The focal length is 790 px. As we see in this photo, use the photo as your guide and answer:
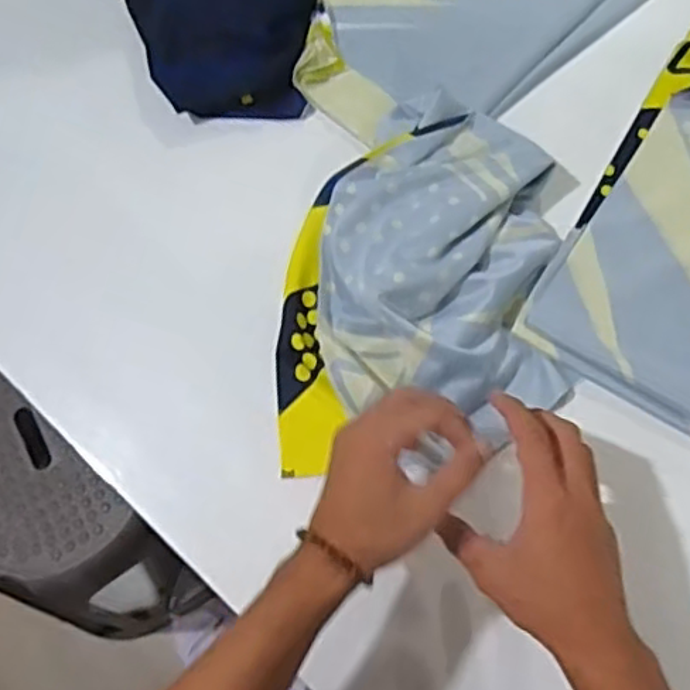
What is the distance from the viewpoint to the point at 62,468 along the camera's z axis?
3.298 ft

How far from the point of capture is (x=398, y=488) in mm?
474

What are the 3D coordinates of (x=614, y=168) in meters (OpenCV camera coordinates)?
(0.237, -0.155, 0.677)

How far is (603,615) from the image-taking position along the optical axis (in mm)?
452

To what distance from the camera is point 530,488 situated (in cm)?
48.9

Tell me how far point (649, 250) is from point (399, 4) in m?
0.34

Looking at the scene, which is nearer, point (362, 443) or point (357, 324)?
point (362, 443)

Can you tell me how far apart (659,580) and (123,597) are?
3.087 ft

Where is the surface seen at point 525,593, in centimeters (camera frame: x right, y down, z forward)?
(10.7, 14.5, 47.2)

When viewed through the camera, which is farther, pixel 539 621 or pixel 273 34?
pixel 273 34

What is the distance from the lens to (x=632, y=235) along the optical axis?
65.5 centimetres

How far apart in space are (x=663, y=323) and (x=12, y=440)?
783 mm

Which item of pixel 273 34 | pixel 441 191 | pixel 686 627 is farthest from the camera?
pixel 273 34

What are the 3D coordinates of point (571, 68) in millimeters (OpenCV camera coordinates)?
(210, -256, 706)

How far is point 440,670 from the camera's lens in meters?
0.58

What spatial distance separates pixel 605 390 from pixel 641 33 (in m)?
0.35

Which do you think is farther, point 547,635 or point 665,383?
point 665,383

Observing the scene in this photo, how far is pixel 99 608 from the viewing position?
124.6 cm

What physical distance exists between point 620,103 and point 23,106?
55.7 centimetres

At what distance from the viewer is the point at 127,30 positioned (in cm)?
73.5

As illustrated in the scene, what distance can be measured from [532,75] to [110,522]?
0.71 m

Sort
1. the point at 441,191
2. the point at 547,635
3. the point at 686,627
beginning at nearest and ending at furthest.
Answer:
the point at 547,635 < the point at 686,627 < the point at 441,191

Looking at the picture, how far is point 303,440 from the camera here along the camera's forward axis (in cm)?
63.7
